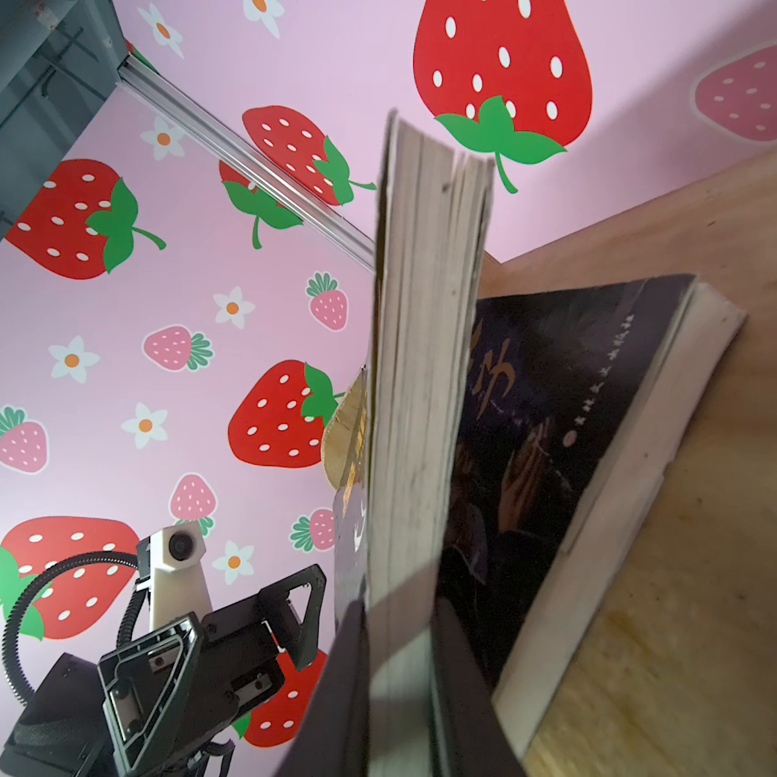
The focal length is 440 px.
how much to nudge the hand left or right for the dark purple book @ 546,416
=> Right: 0.052 meters
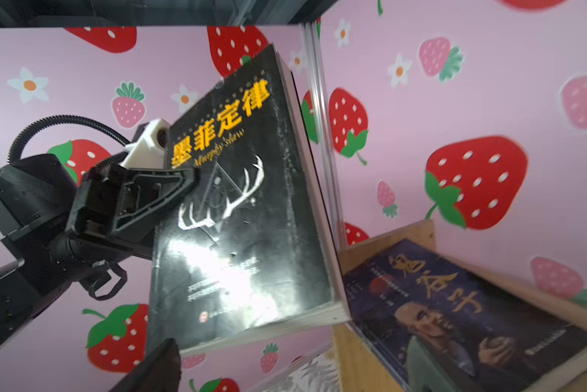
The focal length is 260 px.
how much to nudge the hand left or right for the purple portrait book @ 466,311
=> Right: 0.172 meters
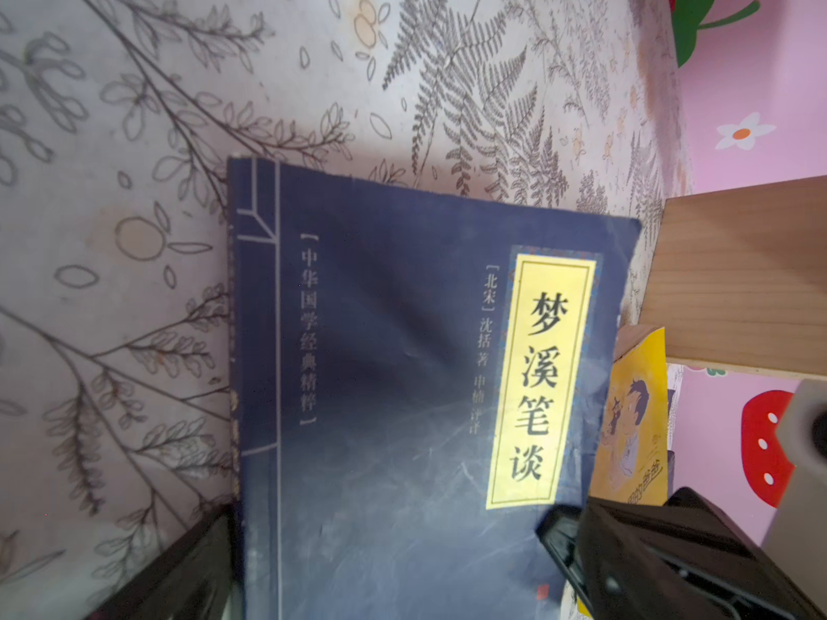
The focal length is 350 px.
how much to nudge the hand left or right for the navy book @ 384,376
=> Left: 0.007 meters
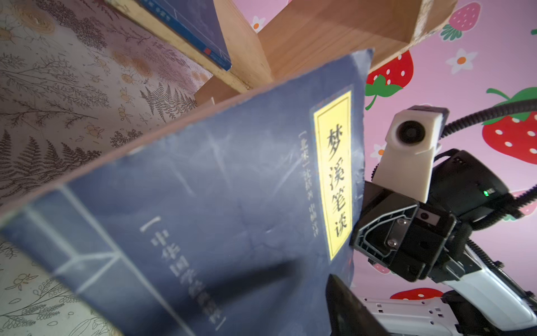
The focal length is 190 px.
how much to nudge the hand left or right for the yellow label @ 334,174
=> Right: 0.041 meters
